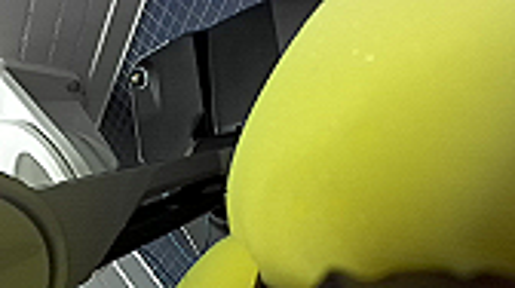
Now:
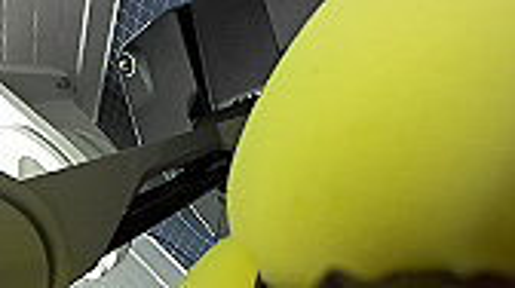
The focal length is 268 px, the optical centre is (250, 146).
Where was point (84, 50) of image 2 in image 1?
[98, 58]
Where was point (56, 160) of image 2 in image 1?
[55, 161]
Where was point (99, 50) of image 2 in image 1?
[113, 60]
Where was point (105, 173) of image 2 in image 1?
[109, 187]
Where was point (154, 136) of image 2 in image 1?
[155, 149]
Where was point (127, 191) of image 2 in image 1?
[127, 208]
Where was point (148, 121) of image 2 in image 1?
[151, 133]
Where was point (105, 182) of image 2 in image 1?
[107, 195]
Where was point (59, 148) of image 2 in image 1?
[60, 149]
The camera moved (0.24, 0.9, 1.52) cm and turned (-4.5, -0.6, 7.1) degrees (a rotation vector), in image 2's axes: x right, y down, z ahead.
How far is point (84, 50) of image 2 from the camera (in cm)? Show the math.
In image 1: (98, 58)
Lens distortion: small
Without the rotation = (98, 58) rotated by (4.5, 0.6, -7.1) degrees = (87, 55)
Disparity in y = 55 − 50 = 5 px, too small to triangulate
Depth ≈ 99.8 cm
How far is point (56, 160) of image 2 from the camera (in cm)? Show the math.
In image 1: (55, 161)
Lens distortion: small
Without the rotation = (55, 161) rotated by (4.5, 0.6, -7.1) degrees = (62, 163)
Disparity in x = 62 − 56 = 6 px, too small to triangulate
Depth ≈ 67.5 cm
